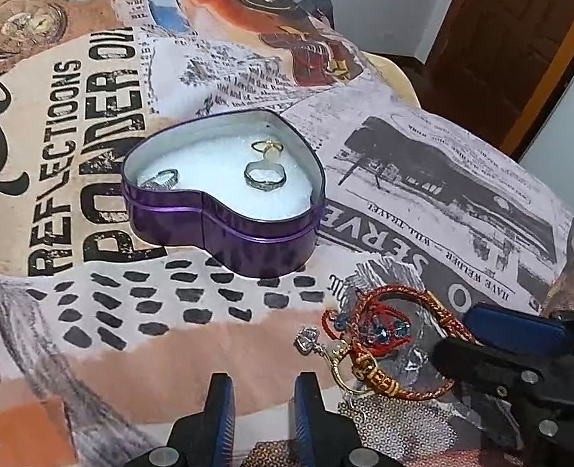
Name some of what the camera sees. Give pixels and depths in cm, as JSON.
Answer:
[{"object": "crystal earring", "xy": [308, 337], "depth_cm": 15.5}, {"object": "purple heart-shaped tin", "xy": [225, 236], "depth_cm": 16.6}, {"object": "wooden door", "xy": [532, 14], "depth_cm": 130.4}, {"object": "cushion", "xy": [18, 324], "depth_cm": 11.6}]

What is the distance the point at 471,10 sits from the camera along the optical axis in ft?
5.242

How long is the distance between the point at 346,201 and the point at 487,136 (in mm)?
1904

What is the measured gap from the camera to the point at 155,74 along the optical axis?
0.274 meters

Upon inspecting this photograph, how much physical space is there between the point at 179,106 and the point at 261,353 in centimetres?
18.1

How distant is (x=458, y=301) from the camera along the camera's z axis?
178 mm

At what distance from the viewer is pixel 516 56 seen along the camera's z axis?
1.464m

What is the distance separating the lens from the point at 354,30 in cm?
173.5

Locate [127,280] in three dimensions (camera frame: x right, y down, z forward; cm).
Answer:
(-7.1, 1.9, 15.9)

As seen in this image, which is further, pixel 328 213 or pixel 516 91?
pixel 516 91

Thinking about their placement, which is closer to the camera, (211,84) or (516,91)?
(211,84)

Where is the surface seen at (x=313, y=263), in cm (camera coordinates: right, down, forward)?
(1.3, 1.4, 18.5)

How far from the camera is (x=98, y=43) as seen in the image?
27.8 centimetres

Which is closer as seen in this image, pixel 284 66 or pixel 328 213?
pixel 328 213

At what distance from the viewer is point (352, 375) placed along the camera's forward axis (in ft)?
0.475

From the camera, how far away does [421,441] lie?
0.126 m

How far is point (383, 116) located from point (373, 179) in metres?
0.091

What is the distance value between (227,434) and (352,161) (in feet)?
0.647
